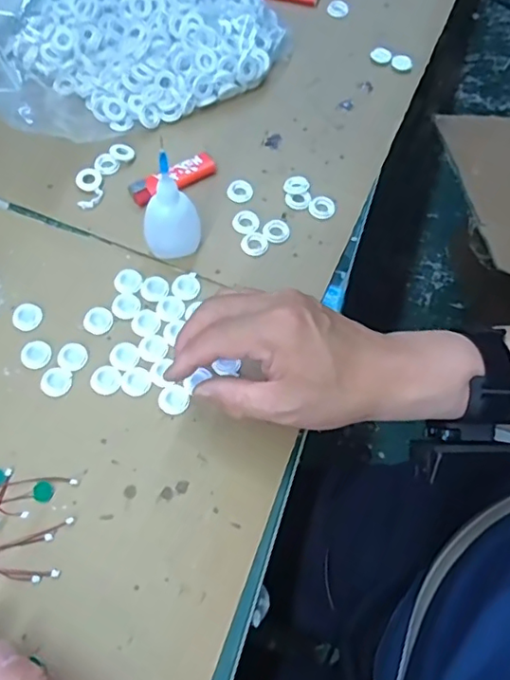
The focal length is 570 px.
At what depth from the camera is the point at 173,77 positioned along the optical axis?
1.793 ft

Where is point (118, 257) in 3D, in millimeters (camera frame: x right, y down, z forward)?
(-119, -71, 487)

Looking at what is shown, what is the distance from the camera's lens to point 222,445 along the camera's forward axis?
0.42 metres

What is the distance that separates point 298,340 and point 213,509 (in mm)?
150

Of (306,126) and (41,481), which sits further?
(306,126)

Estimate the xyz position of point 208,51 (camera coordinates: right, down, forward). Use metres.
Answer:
(-0.046, -0.276, 0.543)

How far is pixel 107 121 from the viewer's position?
54.7cm

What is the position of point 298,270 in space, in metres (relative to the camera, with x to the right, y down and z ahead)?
(0.036, -0.059, 0.487)

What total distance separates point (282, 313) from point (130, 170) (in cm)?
27.3

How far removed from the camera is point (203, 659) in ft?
1.18

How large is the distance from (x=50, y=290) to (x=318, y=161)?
274 millimetres

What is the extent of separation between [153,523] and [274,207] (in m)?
0.29

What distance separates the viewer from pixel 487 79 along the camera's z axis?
1.64m

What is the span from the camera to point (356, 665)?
1.578ft

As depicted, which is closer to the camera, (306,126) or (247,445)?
(247,445)

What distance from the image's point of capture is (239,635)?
0.37 meters

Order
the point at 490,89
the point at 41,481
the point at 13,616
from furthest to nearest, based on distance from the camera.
the point at 490,89
the point at 41,481
the point at 13,616

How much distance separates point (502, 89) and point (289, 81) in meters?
1.31

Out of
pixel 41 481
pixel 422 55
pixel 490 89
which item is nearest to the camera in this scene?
pixel 41 481

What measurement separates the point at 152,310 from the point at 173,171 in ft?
0.47

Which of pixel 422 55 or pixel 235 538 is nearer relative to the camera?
pixel 235 538

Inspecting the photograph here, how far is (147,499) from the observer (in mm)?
404

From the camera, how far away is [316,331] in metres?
0.34
